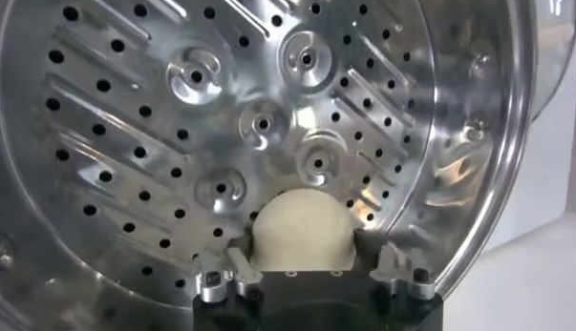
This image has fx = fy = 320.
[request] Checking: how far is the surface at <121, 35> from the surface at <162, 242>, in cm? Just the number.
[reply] 13.1
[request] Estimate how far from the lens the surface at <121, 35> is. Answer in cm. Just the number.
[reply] 17.2
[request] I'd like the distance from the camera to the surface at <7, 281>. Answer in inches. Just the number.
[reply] 5.9
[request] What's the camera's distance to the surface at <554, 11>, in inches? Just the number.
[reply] 18.4
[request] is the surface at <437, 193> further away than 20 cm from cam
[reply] yes
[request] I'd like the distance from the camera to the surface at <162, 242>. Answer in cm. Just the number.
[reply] 21.5
